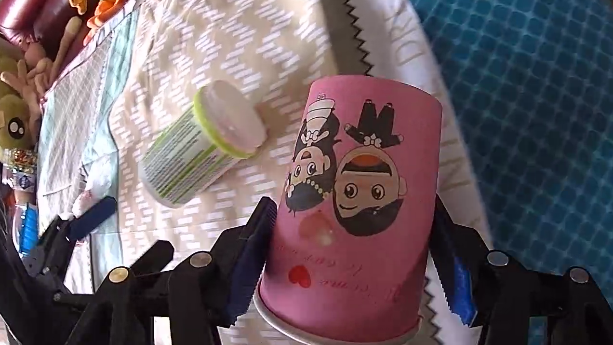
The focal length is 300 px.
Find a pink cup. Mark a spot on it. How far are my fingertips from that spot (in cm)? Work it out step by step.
Where the fingertips would meet: pixel (352, 210), depth ≈ 12.9 cm
Pink cup: pixel (342, 283), depth ≈ 8.3 cm
Ahead = object depth - fingertip depth = 8.3 - 12.9 = -4.6 cm
Right of the fingertips ≈ -0.3 cm
Down from the fingertips ≈ 1.2 cm
Total distance = √(ahead² + right² + down²) = √((-4.6)² + (-0.3)² + 1.2²) = 4.8 cm
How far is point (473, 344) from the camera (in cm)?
11.6
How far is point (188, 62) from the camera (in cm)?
24.6
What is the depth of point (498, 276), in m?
0.07
